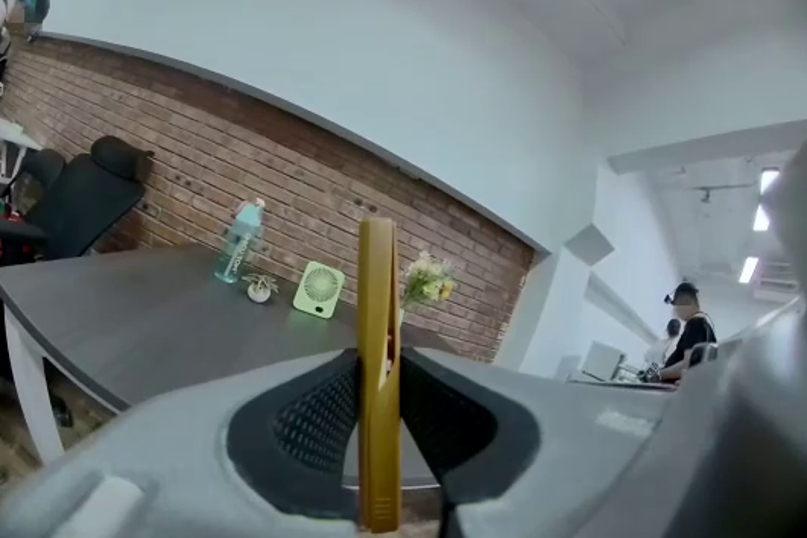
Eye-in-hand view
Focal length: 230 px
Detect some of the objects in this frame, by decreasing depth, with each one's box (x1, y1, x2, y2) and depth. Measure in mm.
1. green square fan: [293, 261, 345, 319]; 724 mm
2. flower bouquet in vase: [400, 251, 454, 322]; 690 mm
3. clear plastic bottle: [216, 198, 264, 283]; 624 mm
4. small potted plant: [243, 274, 278, 304]; 581 mm

